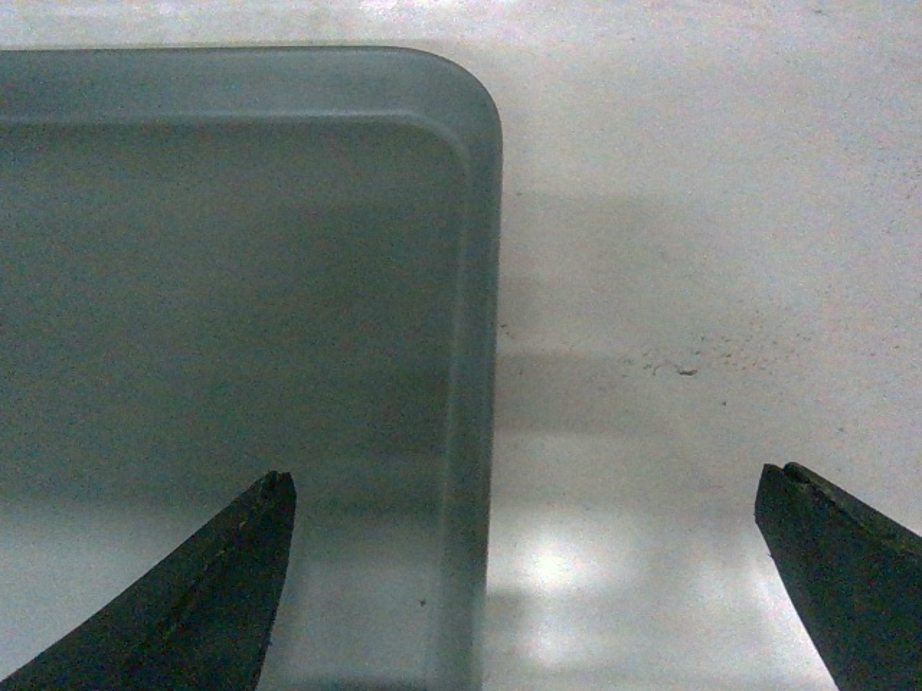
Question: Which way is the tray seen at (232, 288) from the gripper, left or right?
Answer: left

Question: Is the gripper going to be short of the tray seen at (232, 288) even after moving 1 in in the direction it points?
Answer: yes

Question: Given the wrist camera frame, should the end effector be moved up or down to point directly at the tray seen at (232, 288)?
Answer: up

